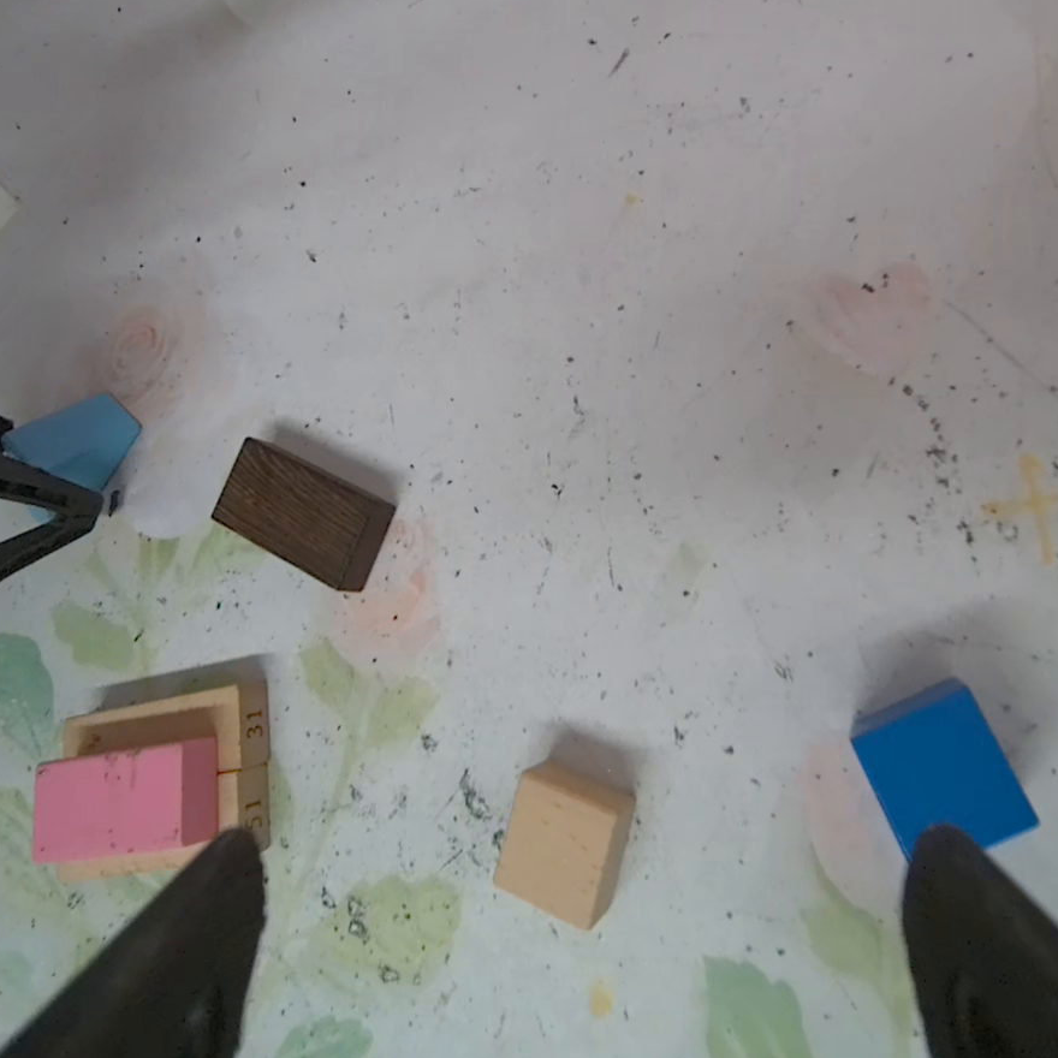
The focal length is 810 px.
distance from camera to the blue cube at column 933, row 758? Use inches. 7.3
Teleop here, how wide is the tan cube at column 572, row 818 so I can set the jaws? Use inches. 1.2
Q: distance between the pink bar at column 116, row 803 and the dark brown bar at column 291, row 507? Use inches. 3.9
